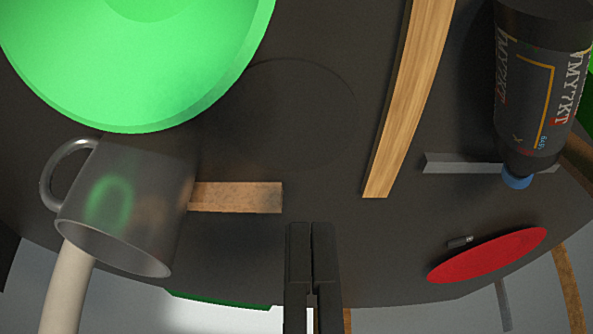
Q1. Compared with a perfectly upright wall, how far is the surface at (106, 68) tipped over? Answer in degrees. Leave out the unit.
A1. 33

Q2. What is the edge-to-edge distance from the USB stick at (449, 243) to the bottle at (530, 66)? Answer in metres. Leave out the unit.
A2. 0.186

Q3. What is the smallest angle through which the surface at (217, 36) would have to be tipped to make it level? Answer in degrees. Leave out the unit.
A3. 58

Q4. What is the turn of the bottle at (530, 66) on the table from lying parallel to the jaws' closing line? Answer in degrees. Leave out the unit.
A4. 63

